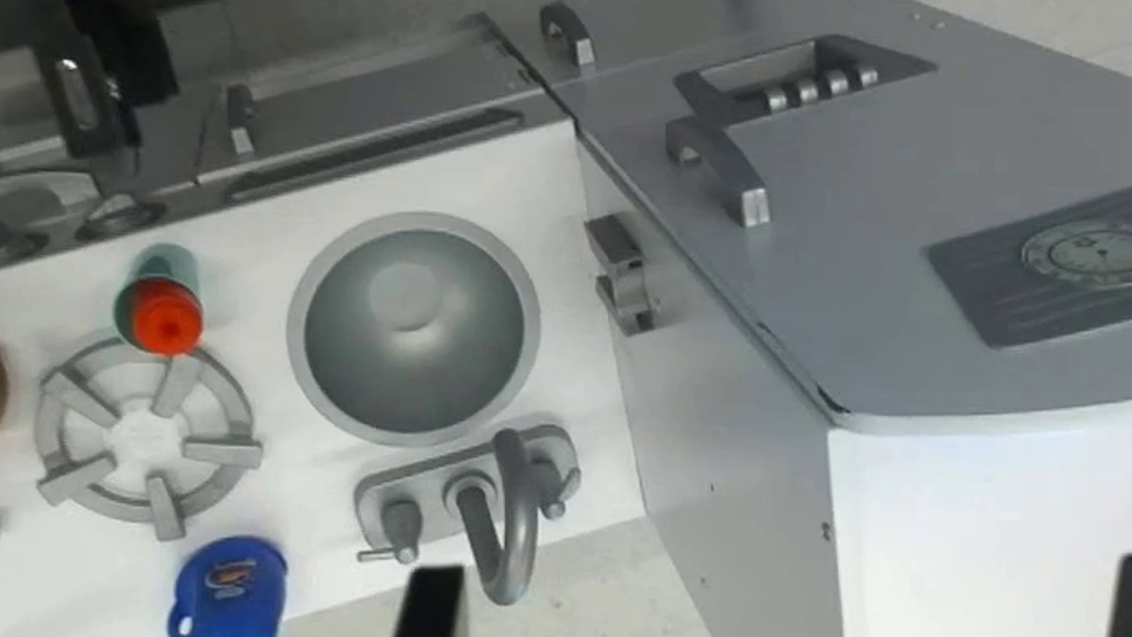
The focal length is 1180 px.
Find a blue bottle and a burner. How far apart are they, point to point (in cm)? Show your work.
Blue bottle: at (220, 624), depth ≈ 73.9 cm
Burner: at (149, 447), depth ≈ 75.2 cm
Difference in the image plane ≈ 12.2 cm
Depth difference = 75.2 - 73.9 = 1.3 cm
Total distance = √(difference in the image plane² + depth difference²) = √(12.2² + 1.3²) = 12.3 cm
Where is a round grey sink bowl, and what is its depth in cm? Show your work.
Location: (413, 318)
Opposite edges: (291, 328), (537, 328)
Size in the image = 537 - 291 = 246 px
Actual size ≈ 15.9 cm
Depth = focal length · actual size / size in the image = 1180 · 15.9 / 246 = 76.3 cm
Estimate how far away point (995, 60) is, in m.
0.701
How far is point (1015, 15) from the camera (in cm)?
123.0
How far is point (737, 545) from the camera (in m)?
0.596
